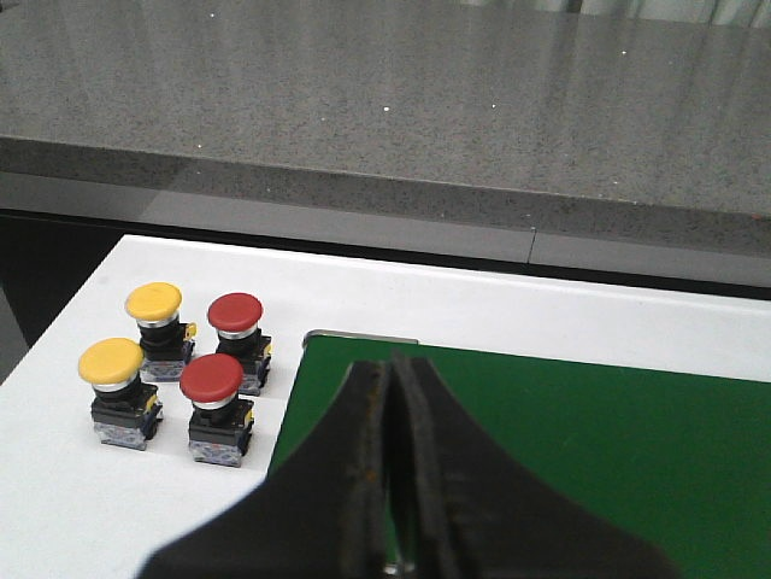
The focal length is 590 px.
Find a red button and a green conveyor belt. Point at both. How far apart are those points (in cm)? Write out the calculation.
Red button: pixel (212, 376), depth ~ 36.8 cm
Green conveyor belt: pixel (663, 452), depth ~ 34.4 cm
Difference in the image plane ~ 27.1 cm
Depth difference = 36.8 - 34.4 = 2.4 cm
Straight-line distance = sqrt(difference in the image plane**2 + depth difference**2) = sqrt(27.1**2 + 2.4**2) = 27.2 cm
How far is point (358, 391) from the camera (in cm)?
10.5
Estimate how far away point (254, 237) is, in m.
0.610
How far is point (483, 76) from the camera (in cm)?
75.1
